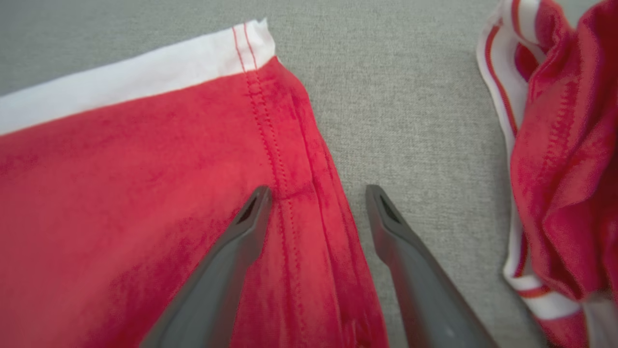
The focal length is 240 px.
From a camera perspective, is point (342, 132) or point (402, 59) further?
point (402, 59)

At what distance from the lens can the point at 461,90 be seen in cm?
13.6

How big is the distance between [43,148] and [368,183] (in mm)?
175

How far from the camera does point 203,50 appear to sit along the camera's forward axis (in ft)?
0.461

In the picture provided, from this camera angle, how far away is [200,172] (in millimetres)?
123

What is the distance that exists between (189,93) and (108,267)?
93 millimetres

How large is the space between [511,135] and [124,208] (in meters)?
0.201

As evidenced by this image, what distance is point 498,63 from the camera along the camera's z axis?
0.129m

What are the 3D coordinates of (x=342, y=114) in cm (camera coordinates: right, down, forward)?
(1.8, -3.2, 13.1)

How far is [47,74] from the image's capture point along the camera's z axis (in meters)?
0.148

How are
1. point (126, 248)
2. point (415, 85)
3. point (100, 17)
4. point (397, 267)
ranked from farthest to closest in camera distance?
point (100, 17)
point (415, 85)
point (126, 248)
point (397, 267)

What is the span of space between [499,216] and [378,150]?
0.063m

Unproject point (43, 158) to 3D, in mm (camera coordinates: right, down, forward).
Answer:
(-145, -8, 124)

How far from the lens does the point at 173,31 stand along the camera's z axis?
164mm

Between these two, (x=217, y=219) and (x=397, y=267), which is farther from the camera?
(x=217, y=219)

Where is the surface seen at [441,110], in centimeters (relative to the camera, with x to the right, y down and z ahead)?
(7.4, -3.5, 13.1)

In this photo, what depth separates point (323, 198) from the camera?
10.9cm

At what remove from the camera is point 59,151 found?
122mm

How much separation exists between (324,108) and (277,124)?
0.093ft

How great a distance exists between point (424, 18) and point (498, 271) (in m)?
0.165

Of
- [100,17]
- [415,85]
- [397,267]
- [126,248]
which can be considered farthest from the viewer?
[100,17]

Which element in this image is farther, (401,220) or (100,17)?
(100,17)

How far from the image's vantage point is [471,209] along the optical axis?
0.361 ft
